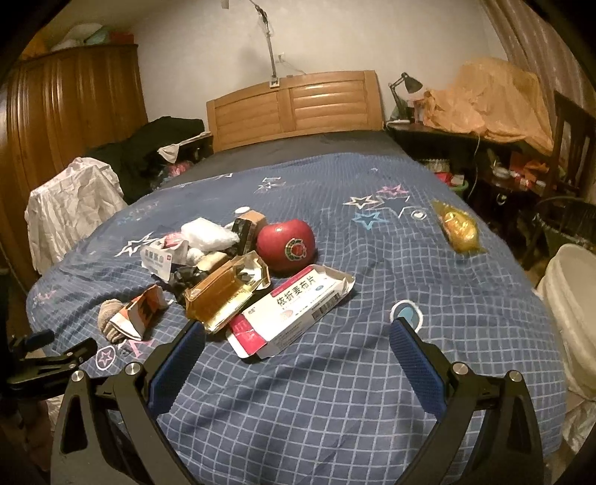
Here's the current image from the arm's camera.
Operator: Does the spot at x=105, y=190 lie farther from the camera than the spot at x=359, y=197?
[A] Yes
[B] No
Robot: A
Operator: checking depth order, the spot at x=276, y=101 or the spot at x=488, y=307 nearer the camera?
[A] the spot at x=488, y=307
[B] the spot at x=276, y=101
Robot: A
Operator: Let me know the depth of the spot at x=347, y=125.
[A] 6603 mm
[B] 3227 mm
[C] 1577 mm
[D] 13512 mm
Robot: C
